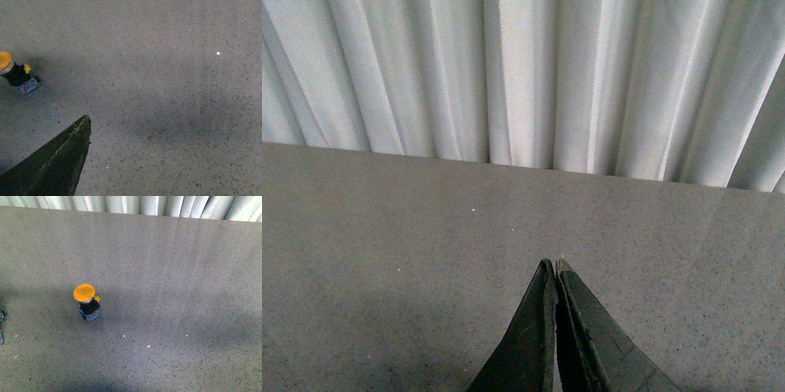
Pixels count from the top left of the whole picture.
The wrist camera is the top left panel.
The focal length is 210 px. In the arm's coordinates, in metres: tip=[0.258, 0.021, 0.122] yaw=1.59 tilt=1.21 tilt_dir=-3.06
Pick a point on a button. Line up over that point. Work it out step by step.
Button: at (13, 73)
Going straight down, the gripper lands at: (189, 188)
Error right in the image: about -0.253 m
Error up in the image: about 0.153 m
Image right, in the arm's axes = (cos(yaw), sin(yaw)) = (cos(1.59), sin(1.59)) = (-0.019, 1.000)
Image up, in the arm's axes = (-sin(yaw), cos(yaw)) = (-1.000, -0.019)
Move = error right * image right + error up * image up = -0.253 * (-0.019, 1.000) + 0.153 * (-1.000, -0.019) = (-0.148, -0.256) m
Goal = tip + move = (0.258, 0.021) + (-0.148, -0.256) = (0.110, -0.235) m
Length of the move = sqrt((-0.148)^2 + (-0.256)^2) = 0.296 m
Already lined up (within 0.02 m)? 0.296 >= 0.02, so no
